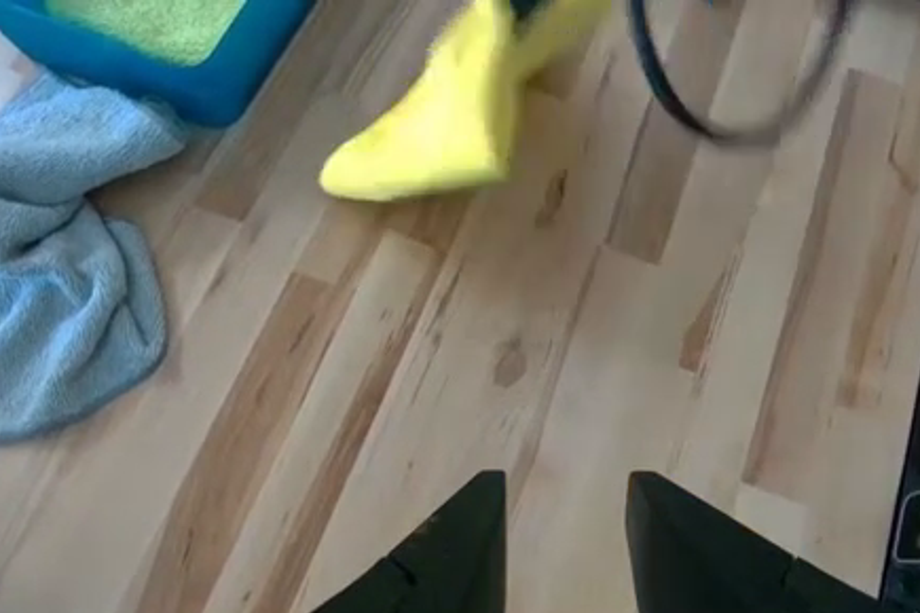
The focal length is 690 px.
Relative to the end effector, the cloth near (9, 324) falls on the left.
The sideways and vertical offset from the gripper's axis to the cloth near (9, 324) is 0.308 metres to the left and 0.046 metres down.
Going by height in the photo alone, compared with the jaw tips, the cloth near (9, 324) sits higher.
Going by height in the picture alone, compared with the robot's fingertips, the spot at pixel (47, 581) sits lower.
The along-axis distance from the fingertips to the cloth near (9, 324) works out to 0.289 metres.
